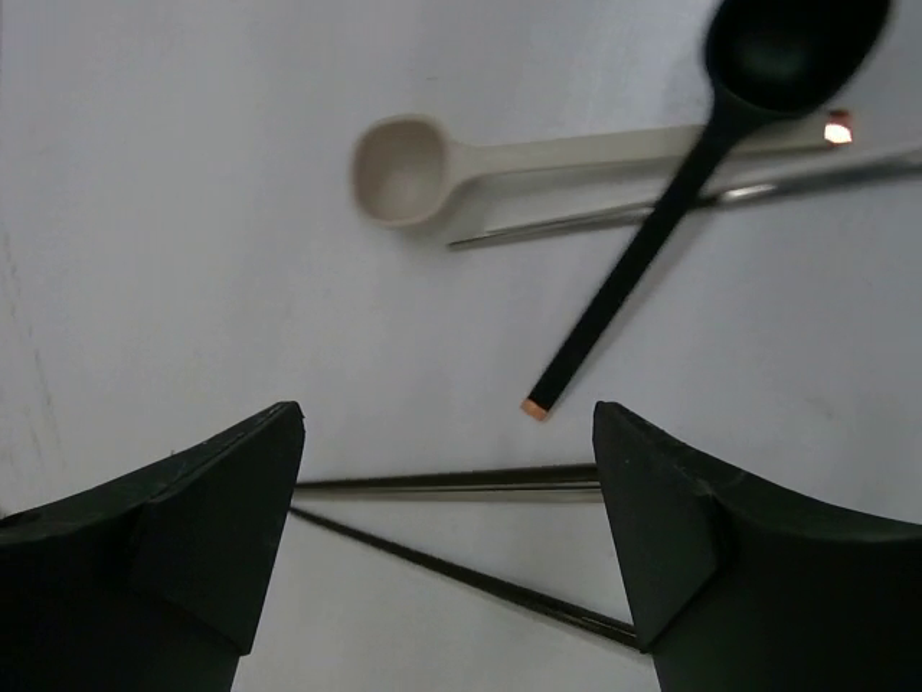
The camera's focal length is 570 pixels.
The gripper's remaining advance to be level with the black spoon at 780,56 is 9.7 centimetres.
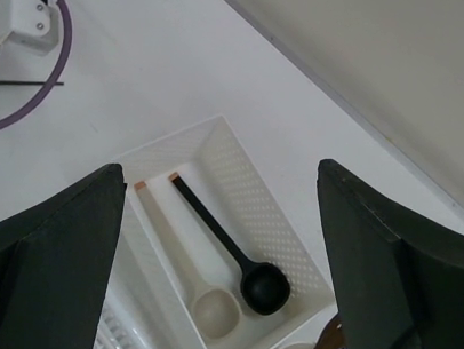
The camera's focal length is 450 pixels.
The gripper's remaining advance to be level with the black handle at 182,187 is 17.0 centimetres.
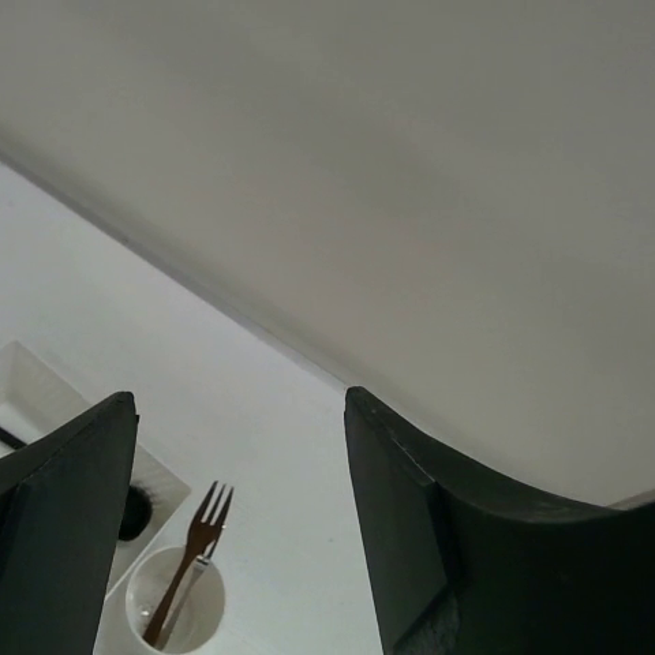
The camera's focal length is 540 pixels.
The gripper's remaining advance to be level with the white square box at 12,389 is 20.0 centimetres.
